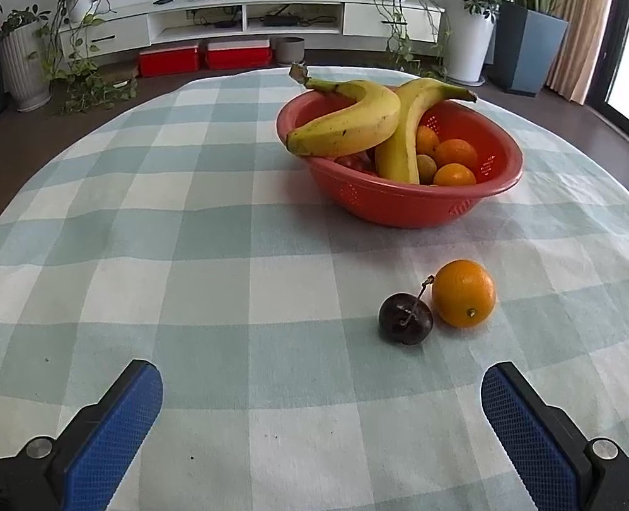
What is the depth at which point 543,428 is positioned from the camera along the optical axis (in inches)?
2.91

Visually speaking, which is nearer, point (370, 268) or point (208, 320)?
point (208, 320)

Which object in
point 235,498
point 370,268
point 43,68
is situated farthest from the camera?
point 43,68

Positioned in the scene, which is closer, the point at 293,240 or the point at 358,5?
the point at 293,240

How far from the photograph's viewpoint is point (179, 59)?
1.847m

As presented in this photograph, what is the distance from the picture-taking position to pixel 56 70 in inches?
62.48

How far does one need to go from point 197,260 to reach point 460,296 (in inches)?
6.64

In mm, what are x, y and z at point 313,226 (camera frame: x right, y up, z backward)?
(-1, 22, -286)

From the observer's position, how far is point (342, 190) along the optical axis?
0.262 m

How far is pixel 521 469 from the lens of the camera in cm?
7.9

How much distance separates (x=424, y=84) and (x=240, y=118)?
0.207m

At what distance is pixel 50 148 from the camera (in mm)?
1363

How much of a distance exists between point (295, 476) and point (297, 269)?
134mm

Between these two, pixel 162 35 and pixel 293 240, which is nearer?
pixel 293 240

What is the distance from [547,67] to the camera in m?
1.872

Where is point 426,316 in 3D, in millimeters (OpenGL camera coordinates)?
(61, -33, -205)

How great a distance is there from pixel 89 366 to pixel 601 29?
2.909 m

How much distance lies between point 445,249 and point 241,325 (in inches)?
6.05

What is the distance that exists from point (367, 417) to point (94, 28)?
2.138m

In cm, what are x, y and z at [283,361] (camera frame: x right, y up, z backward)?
(-1.7, -5.7, -20.6)

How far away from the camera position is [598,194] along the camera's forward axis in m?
0.351

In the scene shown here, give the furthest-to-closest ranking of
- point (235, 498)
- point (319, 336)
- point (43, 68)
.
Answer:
point (43, 68), point (319, 336), point (235, 498)

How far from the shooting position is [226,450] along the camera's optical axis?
165 mm
